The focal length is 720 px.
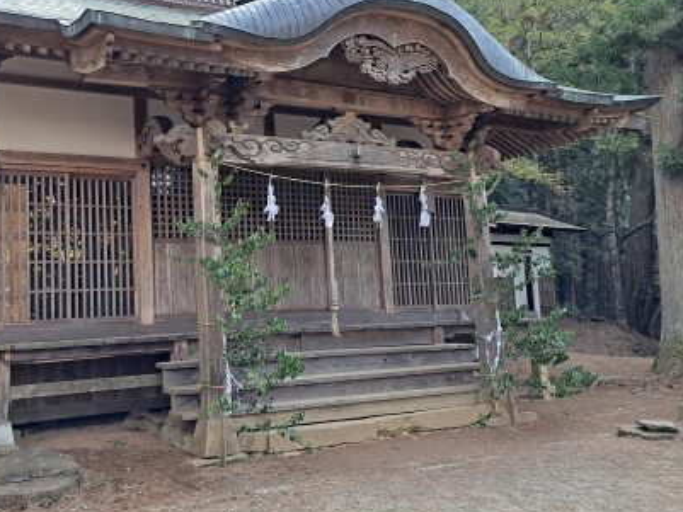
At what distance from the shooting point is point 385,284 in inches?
394

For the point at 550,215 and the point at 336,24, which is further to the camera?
the point at 550,215

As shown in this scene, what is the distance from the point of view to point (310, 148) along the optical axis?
25.4ft

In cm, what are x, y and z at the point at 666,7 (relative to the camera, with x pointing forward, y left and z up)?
(1205, -524, 404)

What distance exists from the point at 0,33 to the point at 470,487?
5543 mm

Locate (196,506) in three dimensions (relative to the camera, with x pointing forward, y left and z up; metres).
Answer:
(5.38, 1.08, -1.86)

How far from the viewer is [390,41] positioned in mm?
7702

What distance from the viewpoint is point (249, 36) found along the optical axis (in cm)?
668

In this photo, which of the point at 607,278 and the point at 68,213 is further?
the point at 607,278

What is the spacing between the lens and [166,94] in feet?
22.8

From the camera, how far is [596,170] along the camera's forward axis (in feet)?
81.2

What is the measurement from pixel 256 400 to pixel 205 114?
2.85 meters

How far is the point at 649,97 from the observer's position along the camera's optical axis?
32.4 ft

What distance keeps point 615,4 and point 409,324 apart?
9328mm

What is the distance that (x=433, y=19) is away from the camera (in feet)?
25.5

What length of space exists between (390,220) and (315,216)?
1247 mm

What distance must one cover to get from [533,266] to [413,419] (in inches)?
95.0

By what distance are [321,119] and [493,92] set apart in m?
2.34

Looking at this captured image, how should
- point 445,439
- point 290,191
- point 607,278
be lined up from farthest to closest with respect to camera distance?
point 607,278 > point 290,191 > point 445,439

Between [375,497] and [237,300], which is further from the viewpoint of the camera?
[237,300]

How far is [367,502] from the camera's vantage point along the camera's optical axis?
17.9ft

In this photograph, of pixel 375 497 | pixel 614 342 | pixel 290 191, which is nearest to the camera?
pixel 375 497

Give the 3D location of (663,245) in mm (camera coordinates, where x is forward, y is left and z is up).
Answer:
(13343, -5653, 198)
